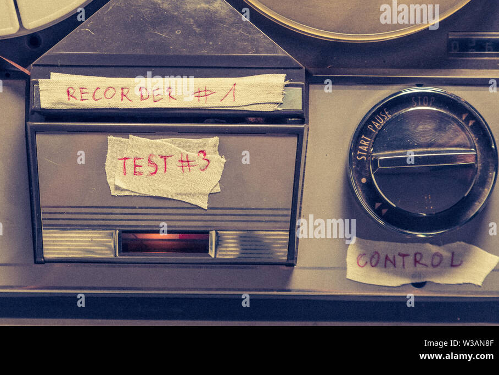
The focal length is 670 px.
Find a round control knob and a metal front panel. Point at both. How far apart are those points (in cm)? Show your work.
Round control knob: pixel (422, 161), depth ~ 27.4 cm
Metal front panel: pixel (222, 214), depth ~ 27.6 cm
Difference across the image ~ 8.5 cm
Depth difference = 27.6 - 27.4 = 0.2 cm
Straight-line distance = sqrt(difference across the image**2 + depth difference**2) = sqrt(8.5**2 + 0.2**2) = 8.5 cm
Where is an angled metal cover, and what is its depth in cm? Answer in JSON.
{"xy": [168, 32], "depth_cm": 26.9}
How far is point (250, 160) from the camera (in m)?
0.271
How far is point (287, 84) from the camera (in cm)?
26.7
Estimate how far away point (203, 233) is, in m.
0.282
